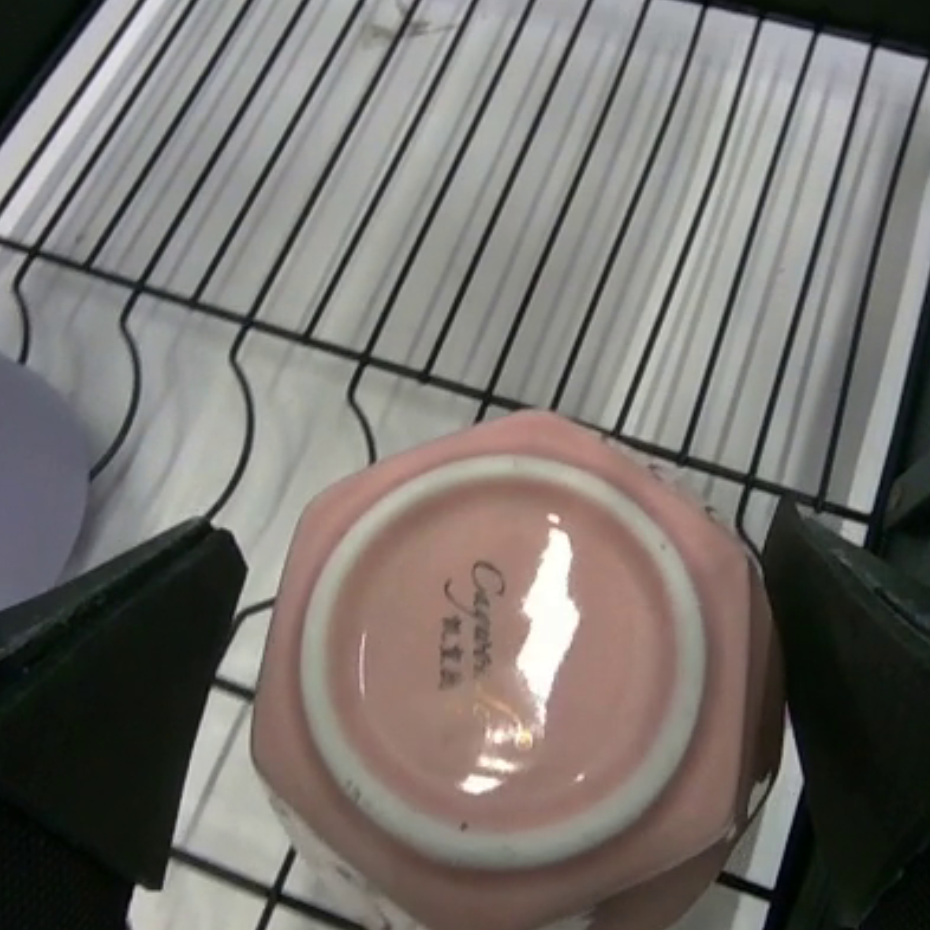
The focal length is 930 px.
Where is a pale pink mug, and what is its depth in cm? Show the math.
Location: (509, 666)
Endpoints: (274, 806), (764, 592)
Size in pixels = sqrt((764 - 274)^2 + (806 - 592)^2) = 535 px
Physical size ≈ 6.2 cm
Depth = focal length * physical size / size in pixels = 930 * 6.2 / 535 = 10.8 cm
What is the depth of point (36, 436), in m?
0.219
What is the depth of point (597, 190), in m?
0.278
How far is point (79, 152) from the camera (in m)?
0.288
